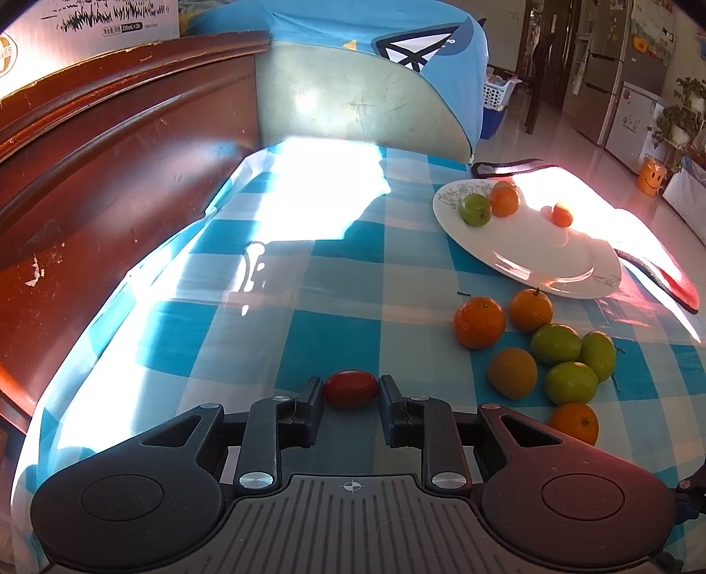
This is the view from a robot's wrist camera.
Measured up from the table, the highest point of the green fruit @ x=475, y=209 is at 3.1 cm.
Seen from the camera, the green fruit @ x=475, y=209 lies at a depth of 27.2 cm.
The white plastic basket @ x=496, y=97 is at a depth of 134.3 cm.
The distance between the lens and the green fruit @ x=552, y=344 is 17.4 cm.
